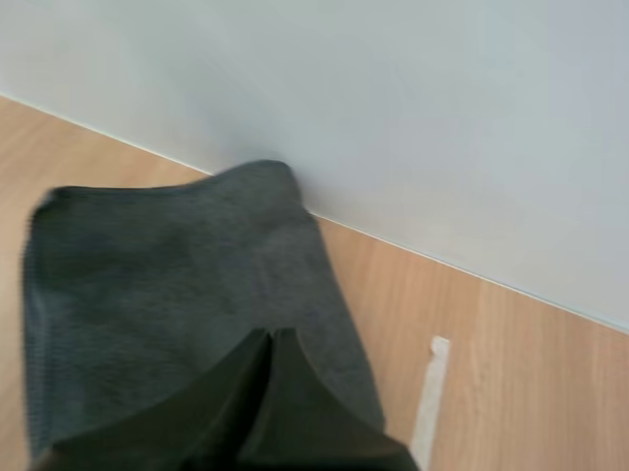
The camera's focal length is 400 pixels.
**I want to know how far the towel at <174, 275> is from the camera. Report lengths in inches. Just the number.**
9.5

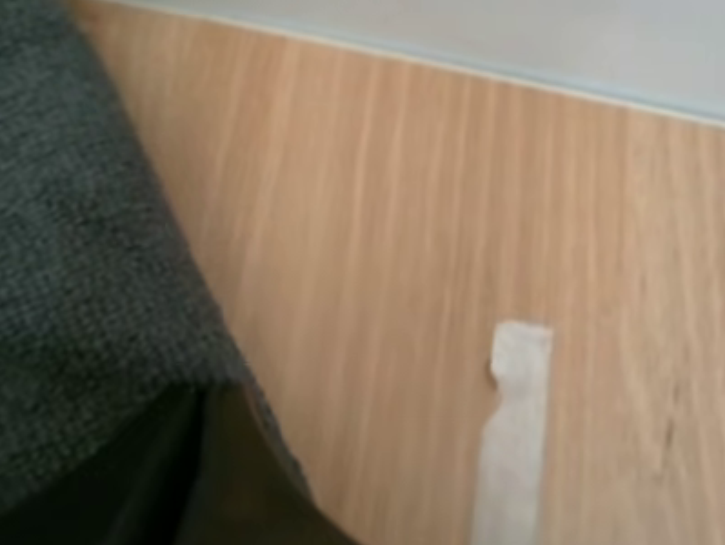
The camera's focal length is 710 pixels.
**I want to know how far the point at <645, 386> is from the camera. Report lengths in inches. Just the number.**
5.5

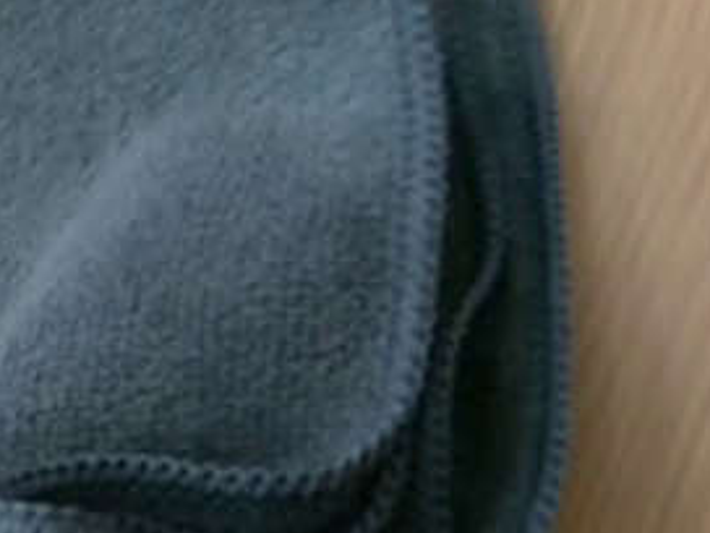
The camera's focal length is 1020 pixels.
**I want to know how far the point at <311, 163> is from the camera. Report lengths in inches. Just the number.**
5.7

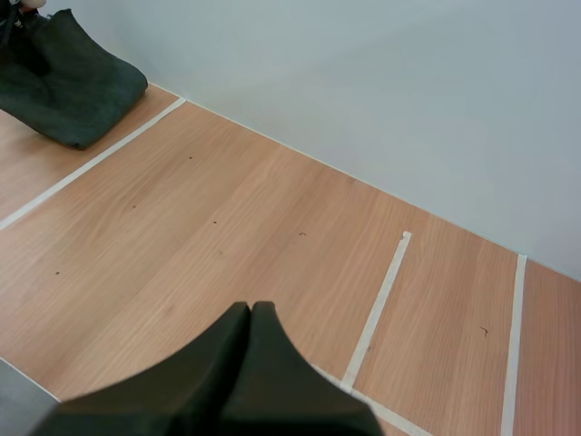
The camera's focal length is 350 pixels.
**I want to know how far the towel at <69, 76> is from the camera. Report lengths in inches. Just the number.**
21.4

